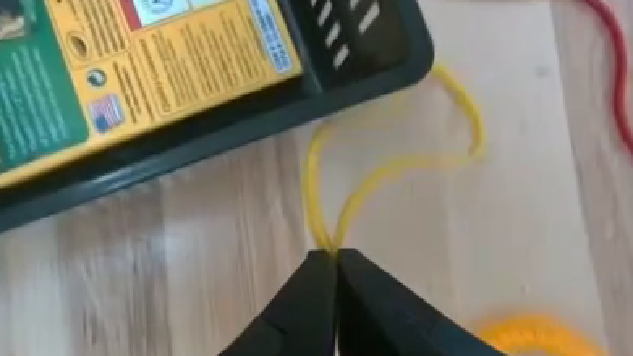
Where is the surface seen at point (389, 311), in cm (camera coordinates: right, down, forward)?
(1.0, 1.9, 7.6)

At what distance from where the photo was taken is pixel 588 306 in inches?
6.49

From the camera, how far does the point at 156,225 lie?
0.159 metres

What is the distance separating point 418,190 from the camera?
16.5 centimetres

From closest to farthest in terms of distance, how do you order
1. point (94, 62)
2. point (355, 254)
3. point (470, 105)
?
1. point (355, 254)
2. point (94, 62)
3. point (470, 105)

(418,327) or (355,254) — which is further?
(355,254)

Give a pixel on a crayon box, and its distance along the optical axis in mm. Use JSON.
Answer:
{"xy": [99, 38], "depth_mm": 149}

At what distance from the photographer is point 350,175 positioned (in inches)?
6.48

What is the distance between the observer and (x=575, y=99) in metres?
0.171

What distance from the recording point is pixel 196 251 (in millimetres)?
159

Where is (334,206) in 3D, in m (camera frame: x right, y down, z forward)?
(0.005, 0.009, 0.163)

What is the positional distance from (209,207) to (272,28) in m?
0.057

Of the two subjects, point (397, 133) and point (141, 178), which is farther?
point (397, 133)

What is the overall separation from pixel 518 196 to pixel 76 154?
13.4 cm

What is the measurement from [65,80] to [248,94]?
0.053 meters

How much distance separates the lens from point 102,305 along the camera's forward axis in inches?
6.15

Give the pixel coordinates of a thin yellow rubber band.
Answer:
(392,175)

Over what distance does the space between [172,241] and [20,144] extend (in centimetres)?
5.2

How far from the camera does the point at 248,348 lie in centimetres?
6.5
